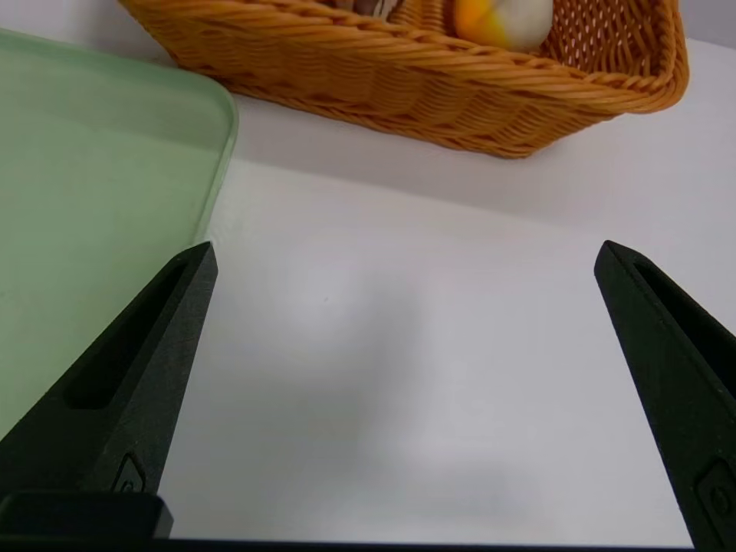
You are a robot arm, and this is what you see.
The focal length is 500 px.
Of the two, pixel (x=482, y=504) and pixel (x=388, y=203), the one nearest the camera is pixel (x=482, y=504).
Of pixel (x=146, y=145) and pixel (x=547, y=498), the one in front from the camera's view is pixel (x=547, y=498).
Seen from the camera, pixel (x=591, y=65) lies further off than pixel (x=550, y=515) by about 69 mm.
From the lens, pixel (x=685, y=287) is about 291 mm away.
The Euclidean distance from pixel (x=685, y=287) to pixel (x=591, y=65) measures 141 mm.
